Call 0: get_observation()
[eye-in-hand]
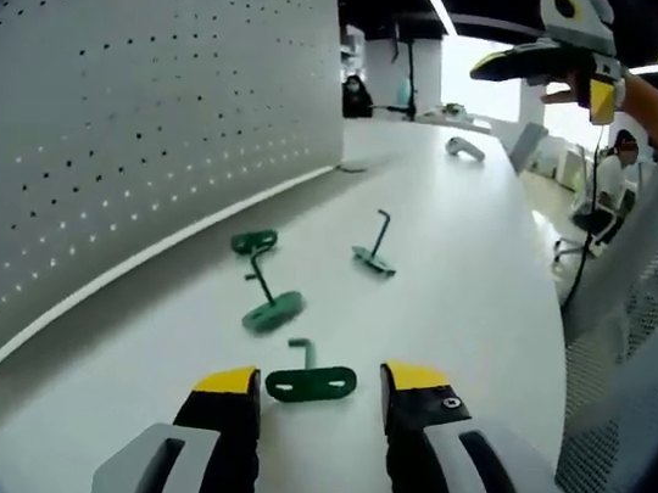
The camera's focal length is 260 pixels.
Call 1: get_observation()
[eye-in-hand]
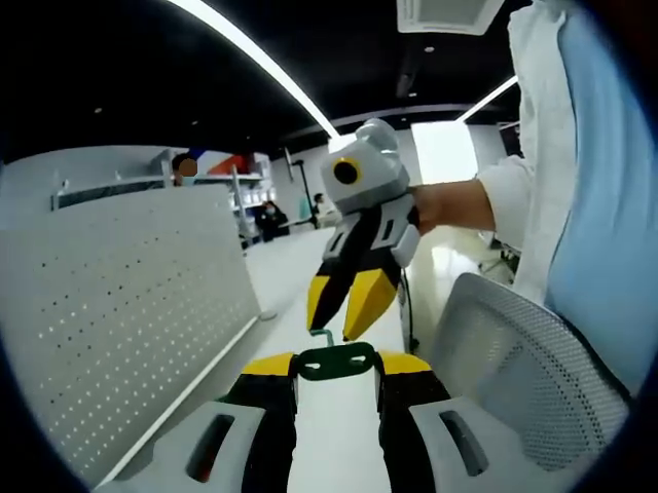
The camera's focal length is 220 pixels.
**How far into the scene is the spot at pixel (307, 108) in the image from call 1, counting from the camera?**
297.9 centimetres

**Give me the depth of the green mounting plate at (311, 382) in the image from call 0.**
11.2 centimetres

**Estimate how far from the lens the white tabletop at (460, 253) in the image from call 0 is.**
23.4 centimetres

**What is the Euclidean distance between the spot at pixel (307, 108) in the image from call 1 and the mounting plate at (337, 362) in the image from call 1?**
374.7 centimetres

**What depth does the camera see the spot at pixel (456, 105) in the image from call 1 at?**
359.1 centimetres

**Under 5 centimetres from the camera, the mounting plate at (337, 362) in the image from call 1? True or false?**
false

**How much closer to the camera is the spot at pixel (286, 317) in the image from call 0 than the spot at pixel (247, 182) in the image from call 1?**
387.5 centimetres

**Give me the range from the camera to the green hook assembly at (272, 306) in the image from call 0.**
17.1 centimetres

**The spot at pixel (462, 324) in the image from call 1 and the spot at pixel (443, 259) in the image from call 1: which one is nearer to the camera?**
the spot at pixel (462, 324) in the image from call 1

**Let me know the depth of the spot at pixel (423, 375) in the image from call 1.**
7.3 centimetres

